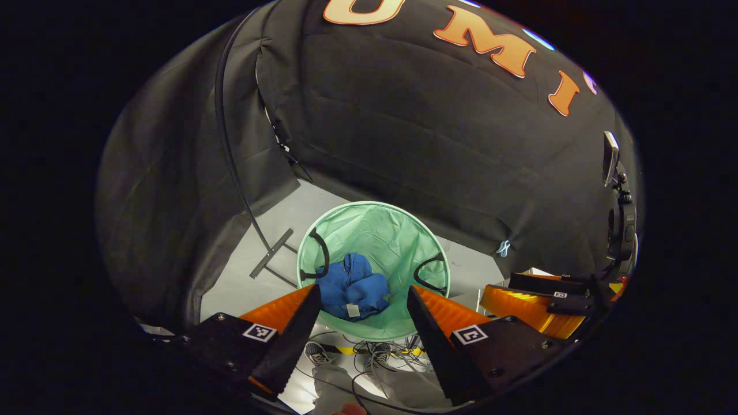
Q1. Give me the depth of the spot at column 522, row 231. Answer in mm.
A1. 867 millimeters

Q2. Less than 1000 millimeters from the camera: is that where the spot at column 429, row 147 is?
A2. Yes

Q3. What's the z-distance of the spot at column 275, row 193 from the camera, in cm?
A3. 101.9 centimeters

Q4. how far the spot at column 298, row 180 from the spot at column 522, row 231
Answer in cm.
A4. 154.0 centimeters

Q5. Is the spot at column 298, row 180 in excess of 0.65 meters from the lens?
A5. Yes

